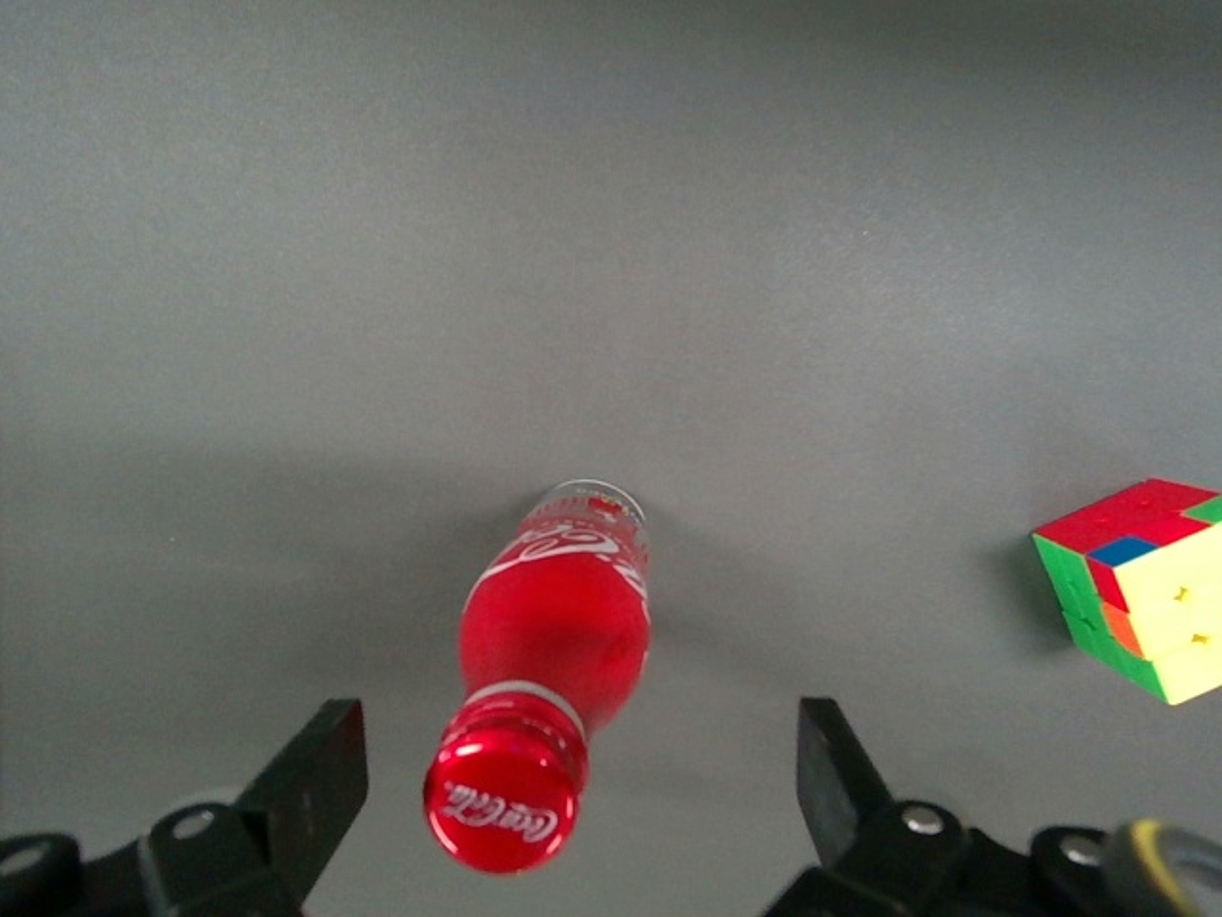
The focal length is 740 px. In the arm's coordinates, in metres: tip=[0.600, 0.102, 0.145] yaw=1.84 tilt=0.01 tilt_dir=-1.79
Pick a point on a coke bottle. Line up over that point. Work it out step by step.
Coke bottle: at (560, 621)
Going straight down, the gripper lands at: (573, 712)
Gap right in the image: about -0.005 m
Gap up in the image: about 0.014 m
Image right, in the arm's axes = (cos(yaw), sin(yaw)) = (cos(1.84), sin(1.84)) = (-0.266, 0.964)
Image up, in the arm's axes = (-sin(yaw), cos(yaw)) = (-0.964, -0.266)
Move = gap right * image right + gap up * image up = -0.005 * (-0.266, 0.964) + 0.014 * (-0.964, -0.266) = (-0.012, -0.009) m
New position = tip + move = (0.600, 0.102) + (-0.012, -0.009) = (0.588, 0.093) m
Distance to move = sqrt((-0.012)^2 + (-0.009)^2) = 0.015 m
Lined up before the move (within 0.02 m)? 0.015 < 0.02, so yes
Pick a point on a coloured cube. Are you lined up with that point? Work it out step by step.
Coloured cube: at (1144, 591)
Going straight down, the gripper lands at: (573, 712)
Gap right in the image: about 0.196 m
Gap up in the image: about -0.011 m, ignoring height (the point only appears above the landing spot because of the viewpoint)
Image right, in the arm's axes = (cos(yaw), sin(yaw)) = (cos(1.84), sin(1.84)) = (-0.266, 0.964)
Image up, in the arm's axes = (-sin(yaw), cos(yaw)) = (-0.964, -0.266)
Move = gap right * image right + gap up * image up = 0.196 * (-0.266, 0.964) + (-0.011) * (-0.964, -0.266) = (-0.042, 0.192) m
New position = tip + move = (0.600, 0.102) + (-0.042, 0.192) = (0.558, 0.294) m
Distance to move = sqrt((-0.042)^2 + 0.192^2) = 0.197 m
Lined up (within 0.02 m)? 0.197 >= 0.02, so no
